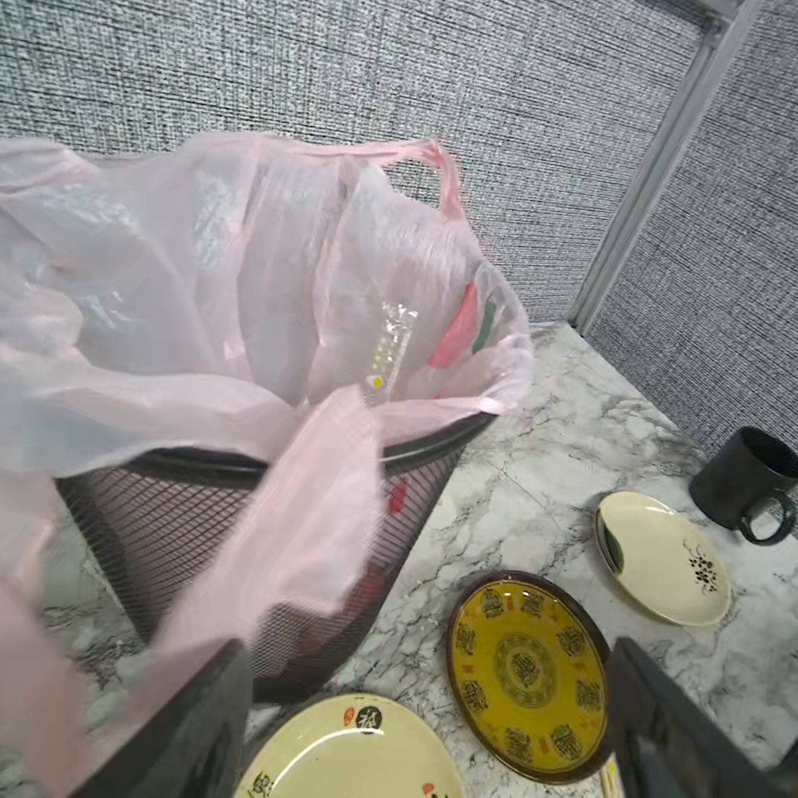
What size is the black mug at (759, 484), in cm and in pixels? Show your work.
Real size: about 11.9 cm
Edges: (722, 526), (791, 450)
Size in the image = sqrt((791 - 722)^2 + (526 - 450)^2) = 103 px
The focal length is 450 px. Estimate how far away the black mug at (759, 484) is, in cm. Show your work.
Depth = focal length * real size / size in the image = 450 * 11.9 / 103 = 52.0 cm
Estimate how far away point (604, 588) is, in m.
0.44
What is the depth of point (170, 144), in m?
0.44
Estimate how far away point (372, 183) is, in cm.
26.8
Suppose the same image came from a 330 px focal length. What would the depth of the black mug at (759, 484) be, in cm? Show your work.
Depth = focal length * real size / size in the image = 330 * 11.9 / 103 = 38.1 cm
